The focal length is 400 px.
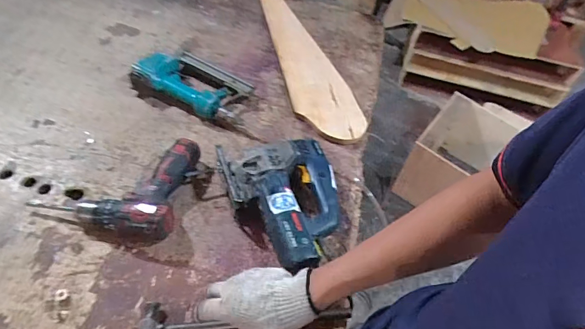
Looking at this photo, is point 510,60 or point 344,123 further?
point 510,60

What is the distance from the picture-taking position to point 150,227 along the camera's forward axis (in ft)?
2.051

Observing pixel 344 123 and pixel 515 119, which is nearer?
pixel 344 123

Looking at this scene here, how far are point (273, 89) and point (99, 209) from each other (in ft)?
1.505

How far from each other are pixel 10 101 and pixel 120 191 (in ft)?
1.114

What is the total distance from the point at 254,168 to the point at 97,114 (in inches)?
14.79

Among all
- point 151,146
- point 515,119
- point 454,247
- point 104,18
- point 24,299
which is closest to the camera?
point 454,247

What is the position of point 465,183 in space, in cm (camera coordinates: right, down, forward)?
(19.6, 2.2, 45.0)

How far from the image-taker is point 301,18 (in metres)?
1.131

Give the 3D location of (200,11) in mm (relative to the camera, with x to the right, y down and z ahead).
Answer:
(-260, -431, 1117)

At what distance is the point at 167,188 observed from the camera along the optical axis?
0.678 metres

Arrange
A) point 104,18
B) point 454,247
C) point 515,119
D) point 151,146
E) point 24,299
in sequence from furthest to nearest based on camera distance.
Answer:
point 515,119 > point 104,18 > point 151,146 > point 24,299 > point 454,247

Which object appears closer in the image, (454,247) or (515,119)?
(454,247)

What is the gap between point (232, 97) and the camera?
0.869 m

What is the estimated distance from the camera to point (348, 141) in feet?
2.740

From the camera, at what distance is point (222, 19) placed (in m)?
1.103

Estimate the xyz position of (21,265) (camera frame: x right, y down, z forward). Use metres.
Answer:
(-0.413, 0.154, 0.605)

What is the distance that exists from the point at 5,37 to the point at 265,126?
2.163 feet

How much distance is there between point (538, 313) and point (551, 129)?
0.186 meters

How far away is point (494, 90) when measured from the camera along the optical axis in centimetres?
189.1

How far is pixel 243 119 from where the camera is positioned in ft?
2.769

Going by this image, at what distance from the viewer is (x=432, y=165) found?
1534mm

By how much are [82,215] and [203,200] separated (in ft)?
0.639
